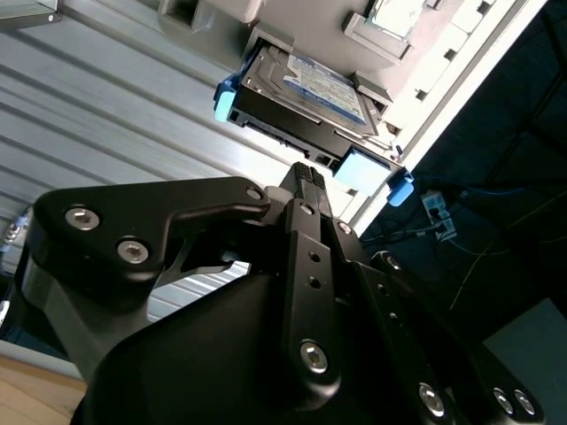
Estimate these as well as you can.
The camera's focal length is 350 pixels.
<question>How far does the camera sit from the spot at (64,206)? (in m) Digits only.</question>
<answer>0.072</answer>
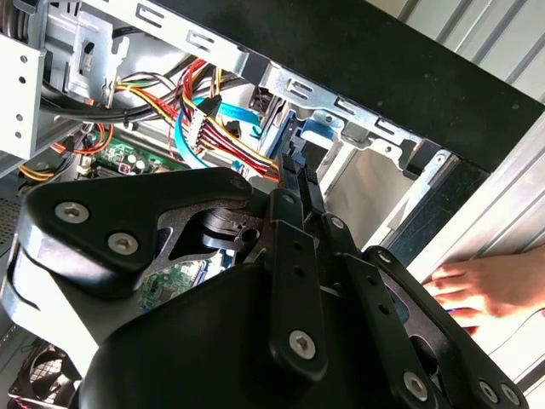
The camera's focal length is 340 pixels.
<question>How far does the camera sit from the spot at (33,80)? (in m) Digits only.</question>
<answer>0.159</answer>
